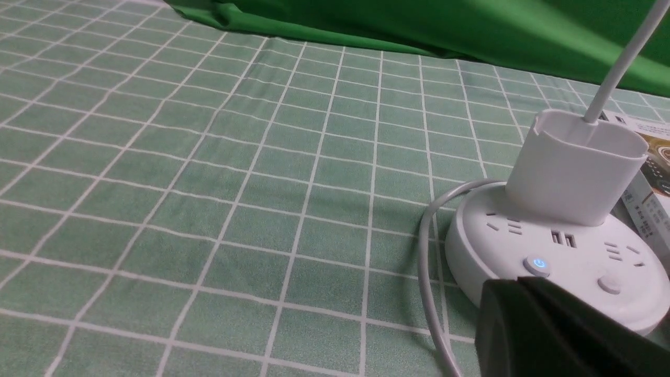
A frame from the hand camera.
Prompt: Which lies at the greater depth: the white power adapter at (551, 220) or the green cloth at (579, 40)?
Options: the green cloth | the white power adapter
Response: the green cloth

